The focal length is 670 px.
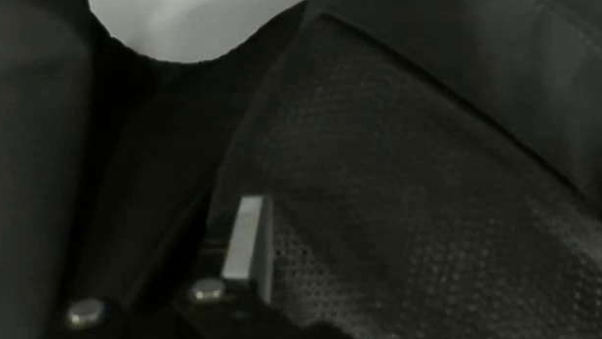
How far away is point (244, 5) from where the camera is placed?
1.552ft

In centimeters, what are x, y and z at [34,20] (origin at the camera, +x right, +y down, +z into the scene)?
(-9.5, -5.3, 23.9)

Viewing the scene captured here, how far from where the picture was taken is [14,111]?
0.223m

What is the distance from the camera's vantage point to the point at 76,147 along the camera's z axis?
0.236 m

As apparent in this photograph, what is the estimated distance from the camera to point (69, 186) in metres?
0.227

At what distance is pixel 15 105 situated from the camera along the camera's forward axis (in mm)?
224

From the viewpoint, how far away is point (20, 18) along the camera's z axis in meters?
0.236

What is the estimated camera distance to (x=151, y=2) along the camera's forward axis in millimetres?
512

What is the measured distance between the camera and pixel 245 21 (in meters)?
0.461

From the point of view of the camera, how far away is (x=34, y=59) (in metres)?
0.235
